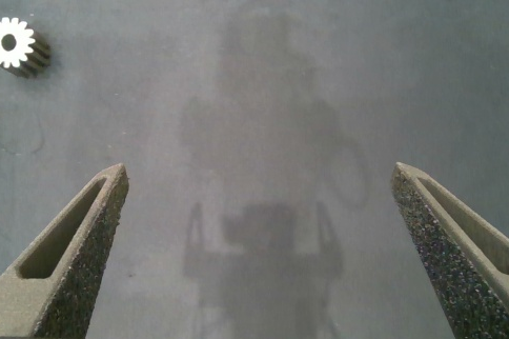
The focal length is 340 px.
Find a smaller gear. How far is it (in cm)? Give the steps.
Position in the image: (12, 44)
Opposite edges: (1, 66), (32, 30)
Apparent size = sqrt((32 - 1)^2 + (66 - 30)^2) = 48 px
Actual size: about 4.1 cm
Depth = focal length * actual size / apparent size = 340 * 4.1 / 48 = 29.0 cm
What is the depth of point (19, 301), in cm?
7.1
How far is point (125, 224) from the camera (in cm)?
29.5
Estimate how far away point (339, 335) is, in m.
0.28
